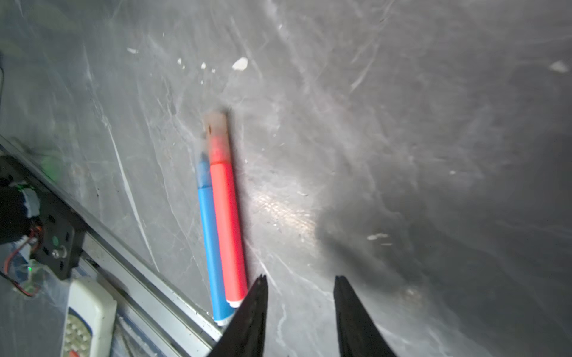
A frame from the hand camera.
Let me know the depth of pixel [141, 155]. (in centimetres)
19.2 centimetres

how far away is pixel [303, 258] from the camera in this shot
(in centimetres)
13.9 centimetres

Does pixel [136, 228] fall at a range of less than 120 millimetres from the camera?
No

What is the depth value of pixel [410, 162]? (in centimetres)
11.5 centimetres

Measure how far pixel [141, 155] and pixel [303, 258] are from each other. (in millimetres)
179 millimetres

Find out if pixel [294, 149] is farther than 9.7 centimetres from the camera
Yes

